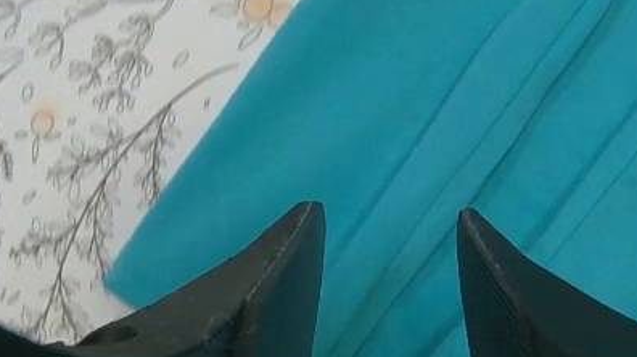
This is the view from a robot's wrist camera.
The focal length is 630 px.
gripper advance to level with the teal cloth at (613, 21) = 0.09 metres.
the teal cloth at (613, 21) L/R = Right.
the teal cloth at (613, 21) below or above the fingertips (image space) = Above.
